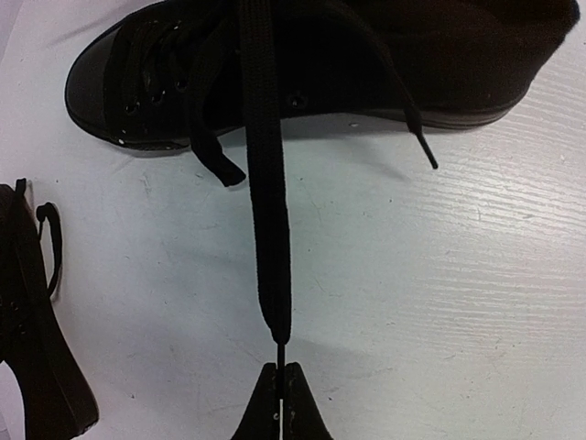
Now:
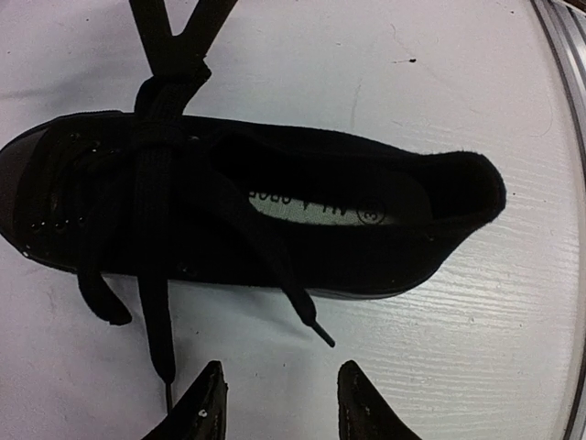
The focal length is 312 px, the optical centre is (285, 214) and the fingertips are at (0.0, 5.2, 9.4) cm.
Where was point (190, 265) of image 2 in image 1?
[301, 91]
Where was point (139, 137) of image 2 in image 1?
out of view
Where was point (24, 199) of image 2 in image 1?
[113, 88]
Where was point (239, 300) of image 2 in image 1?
[334, 147]
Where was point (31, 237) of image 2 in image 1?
[127, 120]
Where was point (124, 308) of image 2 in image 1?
[233, 164]
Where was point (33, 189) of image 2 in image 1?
[121, 76]
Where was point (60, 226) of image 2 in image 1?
[157, 99]
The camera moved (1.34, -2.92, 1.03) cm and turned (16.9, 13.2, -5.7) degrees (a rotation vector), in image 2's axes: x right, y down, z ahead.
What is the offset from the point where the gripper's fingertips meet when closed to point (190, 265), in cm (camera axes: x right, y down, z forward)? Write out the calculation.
Match in image 1: (301, 91)
Lens distortion: too large to triangulate
Depth by eye ≈ 11.0 cm
Right of the camera ≈ -3.5 cm
Down from the camera ≈ 1.9 cm
Offset = (right, down, depth) - fingertips = (-3.5, 1.9, 11.0) - (0.0, 5.2, 9.4) = (-3.5, -3.3, 1.6) cm
Between the fingers? no
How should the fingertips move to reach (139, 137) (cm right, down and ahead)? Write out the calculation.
Match in image 1: out of view, so can't triangulate
Depth by eye ≈ 9.0 cm
Right of the camera ≈ -4.6 cm
Down from the camera ≈ -2.5 cm
Offset = (right, down, depth) - fingertips = (-4.6, -2.5, 9.0) - (0.0, 5.2, 9.4) = (-4.6, -7.7, -0.4) cm
Between the fingers? no
